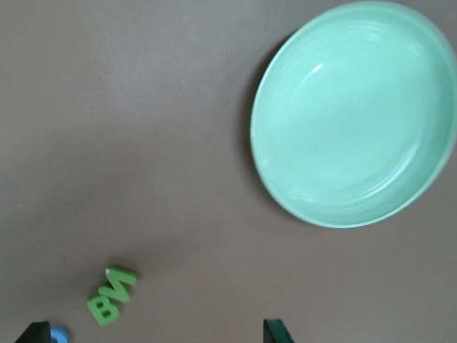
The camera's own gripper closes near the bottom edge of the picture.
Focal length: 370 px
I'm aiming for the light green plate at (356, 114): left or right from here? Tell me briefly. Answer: From what I can see, right.
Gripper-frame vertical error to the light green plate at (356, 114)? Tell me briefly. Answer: Shift 4.5 inches up.
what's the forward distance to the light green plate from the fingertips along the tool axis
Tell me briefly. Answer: The light green plate: 7.6 inches.
